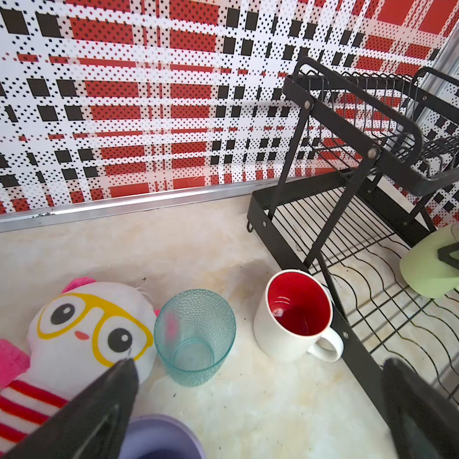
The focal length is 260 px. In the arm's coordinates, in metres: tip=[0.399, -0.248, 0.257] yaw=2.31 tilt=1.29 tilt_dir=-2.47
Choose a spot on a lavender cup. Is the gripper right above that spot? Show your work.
Lavender cup: pixel (160, 437)
Spot straight below the gripper: below the image
Gap right in the image ≈ -0.044 m
Gap up in the image ≈ 0.005 m
Image right, in the arm's axes = (cos(yaw), sin(yaw)) = (cos(2.31), sin(2.31)) = (-0.674, 0.739)
Image up, in the arm's axes = (-sin(yaw), cos(yaw)) = (-0.739, -0.674)
Move = gap right · image right + gap up · image up = -0.044 · (-0.674, 0.739) + 0.005 · (-0.739, -0.674) = (0.026, -0.036) m
Goal = tip + move = (0.399, -0.248) + (0.026, -0.036) = (0.425, -0.284) m
Length of the move = √(0.026² + (-0.036)²) = 0.044 m
Lined up (within 0.02 m)? 0.044 ≥ 0.02, so no
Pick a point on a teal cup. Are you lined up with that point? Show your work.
Teal cup: pixel (195, 337)
Spot straight below the gripper: below the image
Gap right in the image ≈ -0.031 m
Gap up in the image ≈ 0.114 m
Image right, in the arm's axes = (cos(yaw), sin(yaw)) = (cos(2.31), sin(2.31)) = (-0.674, 0.739)
Image up, in the arm's axes = (-sin(yaw), cos(yaw)) = (-0.739, -0.674)
Move = gap right · image right + gap up · image up = -0.031 · (-0.674, 0.739) + 0.114 · (-0.739, -0.674) = (-0.063, -0.100) m
Goal = tip + move = (0.399, -0.248) + (-0.063, -0.100) = (0.336, -0.348) m
Length of the move = √((-0.063)² + (-0.100)²) = 0.118 m
Lined up (within 0.02 m)? 0.118 ≥ 0.02, so no
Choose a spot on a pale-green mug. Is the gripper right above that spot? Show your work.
Pale-green mug: pixel (426, 270)
Spot straight below the gripper: below the image
Gap right in the image ≈ 0.304 m
Gap up in the image ≈ 0.212 m
Image right, in the arm's axes = (cos(yaw), sin(yaw)) = (cos(2.31), sin(2.31)) = (-0.674, 0.739)
Image up, in the arm's axes = (-sin(yaw), cos(yaw)) = (-0.739, -0.674)
Move = gap right · image right + gap up · image up = 0.304 · (-0.674, 0.739) + 0.212 · (-0.739, -0.674) = (-0.362, 0.082) m
Goal = tip + move = (0.399, -0.248) + (-0.362, 0.082) = (0.037, -0.166) m
Length of the move = √((-0.362)² + 0.082²) = 0.371 m
Lined up (within 0.02 m)? 0.371 ≥ 0.02, so no
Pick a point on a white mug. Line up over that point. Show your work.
White mug: pixel (294, 314)
Spot straight below the gripper: below the image
Gap right in the image ≈ 0.103 m
Gap up in the image ≈ 0.155 m
Image right, in the arm's axes = (cos(yaw), sin(yaw)) = (cos(2.31), sin(2.31)) = (-0.674, 0.739)
Image up, in the arm's axes = (-sin(yaw), cos(yaw)) = (-0.739, -0.674)
Move = gap right · image right + gap up · image up = 0.103 · (-0.674, 0.739) + 0.155 · (-0.739, -0.674) = (-0.184, -0.028) m
Goal = tip + move = (0.399, -0.248) + (-0.184, -0.028) = (0.215, -0.276) m
Length of the move = √((-0.184)² + (-0.028)²) = 0.186 m
Lined up already (within 0.02 m)? 0.186 ≥ 0.02, so no
